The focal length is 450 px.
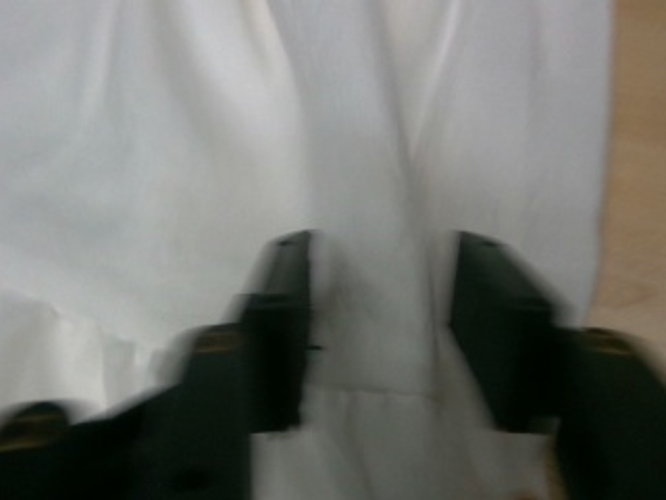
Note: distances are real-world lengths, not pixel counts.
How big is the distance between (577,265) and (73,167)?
0.17 m

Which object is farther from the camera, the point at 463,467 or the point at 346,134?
the point at 346,134

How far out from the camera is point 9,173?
0.17 metres

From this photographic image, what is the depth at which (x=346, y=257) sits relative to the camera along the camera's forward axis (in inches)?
5.00

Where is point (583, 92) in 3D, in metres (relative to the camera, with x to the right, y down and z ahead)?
(0.083, -0.052, 0.148)

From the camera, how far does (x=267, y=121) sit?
16.2 cm

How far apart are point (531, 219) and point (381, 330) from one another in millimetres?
50

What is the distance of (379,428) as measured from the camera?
96 mm

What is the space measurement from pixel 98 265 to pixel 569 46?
7.00 inches

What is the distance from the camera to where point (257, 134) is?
0.16 metres

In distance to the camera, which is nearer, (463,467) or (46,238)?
(463,467)

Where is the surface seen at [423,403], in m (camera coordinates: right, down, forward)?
(0.019, 0.033, 0.096)

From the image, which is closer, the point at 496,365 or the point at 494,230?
the point at 496,365

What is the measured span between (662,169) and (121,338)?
16.9 centimetres

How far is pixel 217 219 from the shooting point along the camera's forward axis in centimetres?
14.7

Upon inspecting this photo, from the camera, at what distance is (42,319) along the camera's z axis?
13.6cm

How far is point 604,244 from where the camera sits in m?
0.13

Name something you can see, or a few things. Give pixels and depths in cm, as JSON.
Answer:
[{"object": "narrower strip", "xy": [365, 180], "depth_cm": 13.9}]
